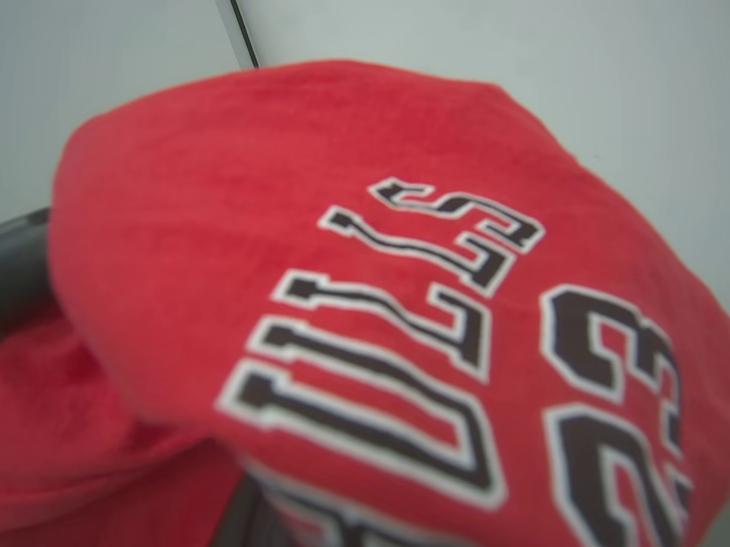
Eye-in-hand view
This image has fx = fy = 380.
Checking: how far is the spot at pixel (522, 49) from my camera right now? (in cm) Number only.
43.0
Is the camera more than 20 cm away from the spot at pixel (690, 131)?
Yes.
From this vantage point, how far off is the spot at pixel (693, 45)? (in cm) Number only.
32.9
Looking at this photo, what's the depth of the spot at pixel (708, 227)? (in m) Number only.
0.383
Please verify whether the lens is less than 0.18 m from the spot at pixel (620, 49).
No.
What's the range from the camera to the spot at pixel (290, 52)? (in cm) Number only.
66.6
